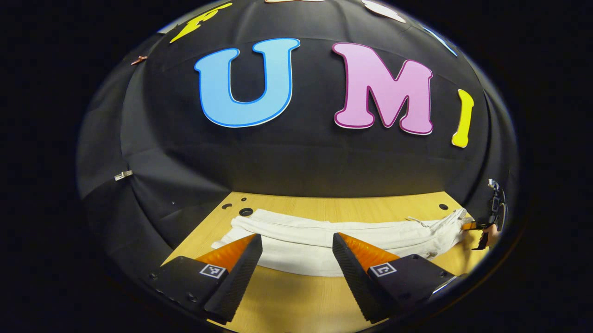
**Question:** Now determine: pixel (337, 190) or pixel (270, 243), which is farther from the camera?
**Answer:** pixel (337, 190)

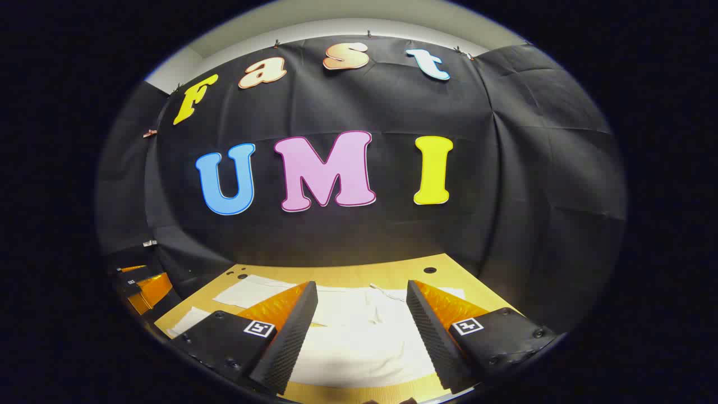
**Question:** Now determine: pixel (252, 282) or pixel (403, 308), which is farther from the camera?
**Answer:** pixel (252, 282)

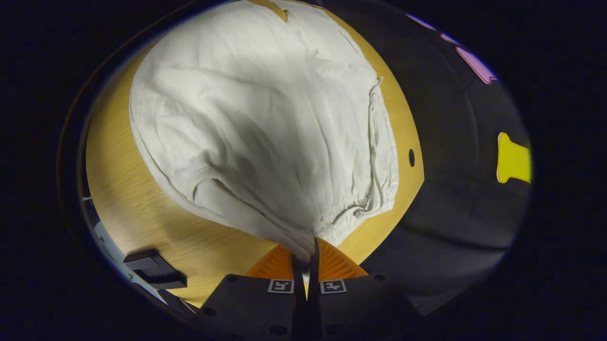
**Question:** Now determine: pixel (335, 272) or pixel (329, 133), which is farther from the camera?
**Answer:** pixel (329, 133)

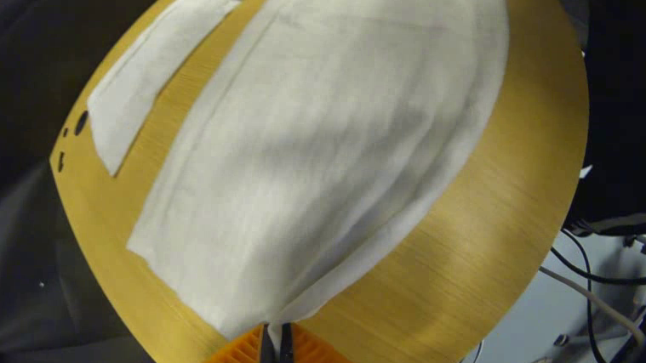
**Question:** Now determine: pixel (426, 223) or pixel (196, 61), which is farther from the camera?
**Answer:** pixel (196, 61)

